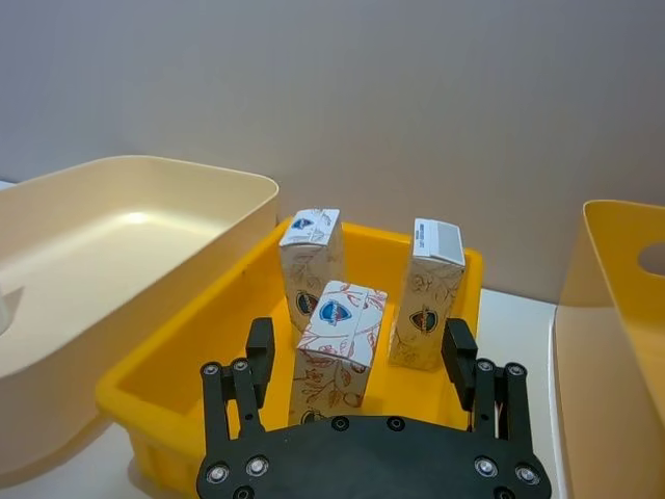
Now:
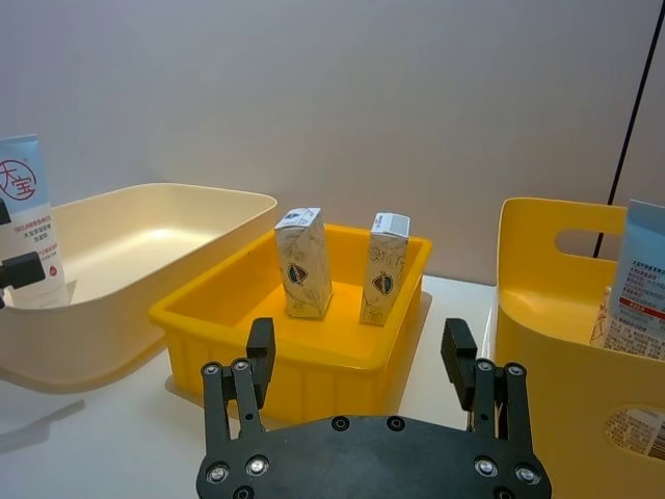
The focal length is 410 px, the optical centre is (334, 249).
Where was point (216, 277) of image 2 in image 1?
[198, 314]
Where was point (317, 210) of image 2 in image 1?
[335, 214]
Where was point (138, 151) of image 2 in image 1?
[105, 114]
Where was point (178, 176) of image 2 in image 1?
[155, 147]
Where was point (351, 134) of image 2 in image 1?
[378, 104]
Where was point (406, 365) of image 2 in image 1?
hidden
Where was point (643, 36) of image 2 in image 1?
out of view
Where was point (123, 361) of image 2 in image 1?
[67, 436]
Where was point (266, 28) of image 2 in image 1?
out of view
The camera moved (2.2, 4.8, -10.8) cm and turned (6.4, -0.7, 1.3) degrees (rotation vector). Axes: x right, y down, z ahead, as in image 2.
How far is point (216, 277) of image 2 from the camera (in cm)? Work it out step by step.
In image 1: (198, 314)
Lens distortion: small
Corrected for the turn = (198, 314) rotated by (-6.4, 0.7, -1.3) degrees = (202, 365)
Disparity in y = 365 - 277 = 88 px
Pixels from centre = 365 - 249 = 116 px
Depth = (focal length × move down - pixels from centre × move ahead) / disparity = (410 × 4.8 - 116 × (-10.8)) / 88 = (1968 - (-1252.8)) / 88 = 3220.8 / 88 = 36.6 cm
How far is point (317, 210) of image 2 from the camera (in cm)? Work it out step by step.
In image 1: (335, 214)
Lens distortion: small
Corrected for the turn = (335, 214) rotated by (-6.4, 0.7, -1.3) degrees = (340, 260)
Disparity in y = 260 - 210 = 50 px
Pixels from centre = 260 - 249 = 11 px
Depth = (focal length × move down - pixels from centre × move ahead) / disparity = (410 × 4.8 - 11 × (-10.8)) / 50 = (1968 - (-118.8)) / 50 = 2086.8 / 50 = 41.7 cm
